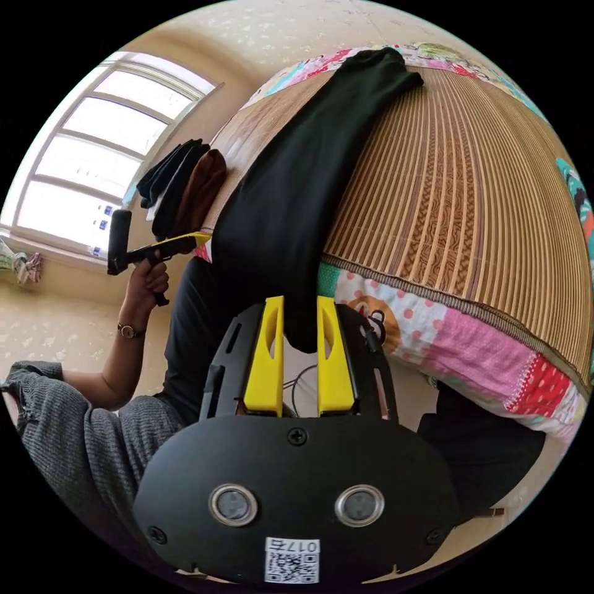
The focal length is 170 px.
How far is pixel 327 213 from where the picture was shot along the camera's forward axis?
18.8cm

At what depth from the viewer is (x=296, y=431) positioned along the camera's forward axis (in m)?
0.047

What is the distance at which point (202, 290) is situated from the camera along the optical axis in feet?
1.188

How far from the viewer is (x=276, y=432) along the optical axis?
46 mm

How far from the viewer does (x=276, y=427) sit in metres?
0.047

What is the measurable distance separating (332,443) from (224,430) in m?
0.034

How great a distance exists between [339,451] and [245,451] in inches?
1.11

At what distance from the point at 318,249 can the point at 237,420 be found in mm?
182

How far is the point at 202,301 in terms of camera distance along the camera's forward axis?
35.6cm

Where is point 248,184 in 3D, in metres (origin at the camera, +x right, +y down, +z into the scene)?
(-0.091, -0.227, 0.273)

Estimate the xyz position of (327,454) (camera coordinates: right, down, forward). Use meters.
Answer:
(0.009, 0.044, 0.040)

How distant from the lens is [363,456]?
38mm

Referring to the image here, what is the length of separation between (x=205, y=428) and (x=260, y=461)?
0.021m

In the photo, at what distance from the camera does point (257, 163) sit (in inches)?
10.55

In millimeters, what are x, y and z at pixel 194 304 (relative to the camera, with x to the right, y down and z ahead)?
(-231, -4, 353)

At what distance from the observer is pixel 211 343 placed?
34.2cm
